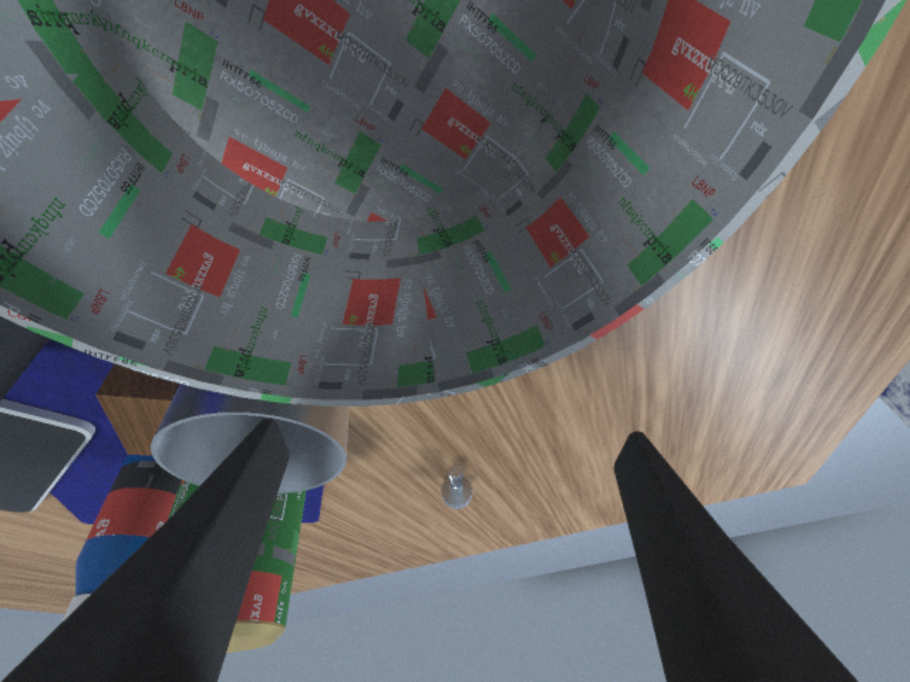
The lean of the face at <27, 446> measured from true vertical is 90°.
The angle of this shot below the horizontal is 42°.
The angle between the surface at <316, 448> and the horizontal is 88°.
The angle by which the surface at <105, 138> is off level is 74°.
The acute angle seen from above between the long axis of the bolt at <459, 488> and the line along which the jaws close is 87°.
